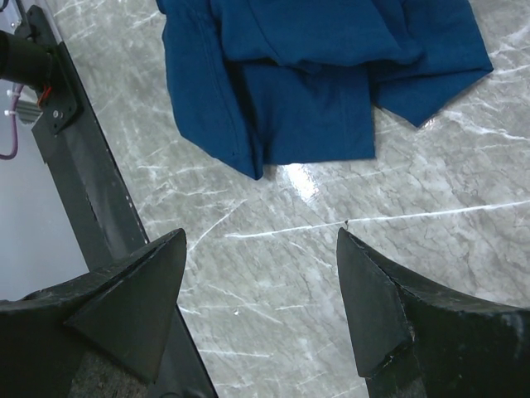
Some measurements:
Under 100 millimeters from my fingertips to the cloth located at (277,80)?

nope

